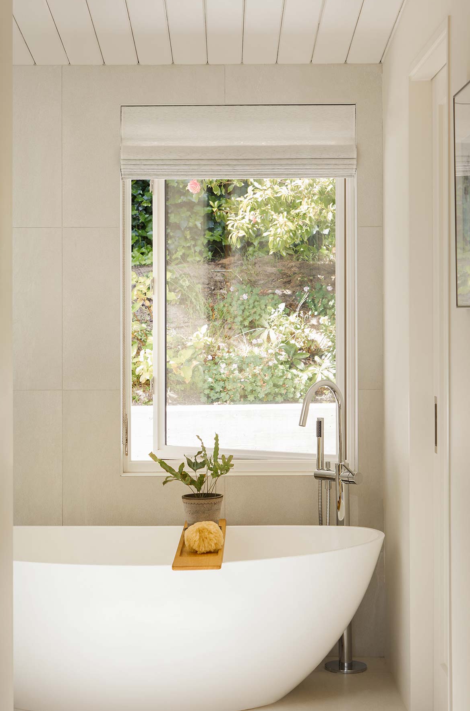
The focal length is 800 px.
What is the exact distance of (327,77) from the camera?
3374 mm

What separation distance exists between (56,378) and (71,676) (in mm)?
1204

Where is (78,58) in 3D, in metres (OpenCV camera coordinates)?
(-0.66, -1.26, 3.30)

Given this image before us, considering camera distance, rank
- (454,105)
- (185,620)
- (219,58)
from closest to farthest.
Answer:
1. (454,105)
2. (185,620)
3. (219,58)

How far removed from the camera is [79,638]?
2.78 m

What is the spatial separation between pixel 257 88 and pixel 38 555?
2.18 metres

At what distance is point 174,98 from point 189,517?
177 centimetres

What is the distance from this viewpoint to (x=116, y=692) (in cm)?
287

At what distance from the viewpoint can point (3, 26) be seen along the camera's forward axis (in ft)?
5.37

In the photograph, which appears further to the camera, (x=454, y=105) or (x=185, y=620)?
(x=185, y=620)

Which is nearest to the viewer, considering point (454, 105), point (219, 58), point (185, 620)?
point (454, 105)

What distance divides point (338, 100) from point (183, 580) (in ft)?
6.77

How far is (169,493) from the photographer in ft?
11.4

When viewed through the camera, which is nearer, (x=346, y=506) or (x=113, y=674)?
(x=113, y=674)

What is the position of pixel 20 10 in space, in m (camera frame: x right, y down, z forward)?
(-0.79, -1.27, 2.84)

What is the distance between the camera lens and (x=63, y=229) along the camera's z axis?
342 cm

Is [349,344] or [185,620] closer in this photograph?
[185,620]

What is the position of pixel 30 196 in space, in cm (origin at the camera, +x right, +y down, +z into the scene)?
(-89, -69, 341)

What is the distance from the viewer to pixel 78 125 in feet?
11.1

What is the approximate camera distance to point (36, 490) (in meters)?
3.46

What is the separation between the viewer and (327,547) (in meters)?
3.28

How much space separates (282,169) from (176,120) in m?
0.51

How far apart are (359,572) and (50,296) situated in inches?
66.9
